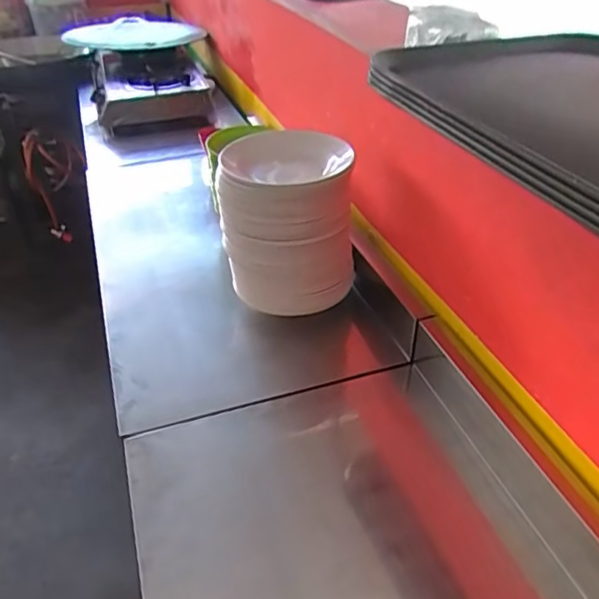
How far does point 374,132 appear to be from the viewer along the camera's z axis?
3.311 ft

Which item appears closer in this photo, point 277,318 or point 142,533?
point 142,533

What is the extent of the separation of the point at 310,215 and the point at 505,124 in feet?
1.089

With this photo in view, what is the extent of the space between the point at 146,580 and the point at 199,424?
0.804 ft

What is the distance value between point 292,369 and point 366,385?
0.166 m

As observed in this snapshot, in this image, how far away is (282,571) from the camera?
71.0 centimetres

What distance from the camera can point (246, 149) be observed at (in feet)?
3.483

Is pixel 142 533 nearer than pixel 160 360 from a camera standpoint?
Yes

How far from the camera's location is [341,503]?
2.504ft

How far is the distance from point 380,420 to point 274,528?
0.867 ft

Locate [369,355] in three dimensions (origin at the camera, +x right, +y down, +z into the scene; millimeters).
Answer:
(133, 105, 1092)

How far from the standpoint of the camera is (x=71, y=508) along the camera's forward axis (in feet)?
5.913

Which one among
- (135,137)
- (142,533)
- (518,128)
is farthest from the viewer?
(135,137)

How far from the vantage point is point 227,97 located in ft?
7.589

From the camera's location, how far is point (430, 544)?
0.704 metres

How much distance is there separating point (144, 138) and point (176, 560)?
65.49 inches

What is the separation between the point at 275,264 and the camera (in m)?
1.020

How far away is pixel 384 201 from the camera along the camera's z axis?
101.1 centimetres

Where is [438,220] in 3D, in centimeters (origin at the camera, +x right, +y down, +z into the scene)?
(22.2, -12.6, 91.9)

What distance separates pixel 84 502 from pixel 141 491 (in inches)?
46.47

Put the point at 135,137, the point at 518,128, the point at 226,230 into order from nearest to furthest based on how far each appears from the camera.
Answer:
the point at 518,128 → the point at 226,230 → the point at 135,137

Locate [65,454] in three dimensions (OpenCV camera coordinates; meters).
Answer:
(-0.780, 0.515, 1.923)

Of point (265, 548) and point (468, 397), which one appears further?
point (468, 397)
